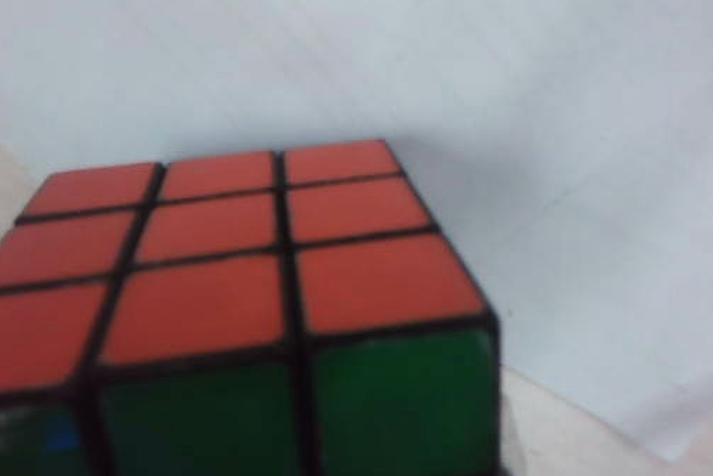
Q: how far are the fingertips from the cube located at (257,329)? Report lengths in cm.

4 centimeters

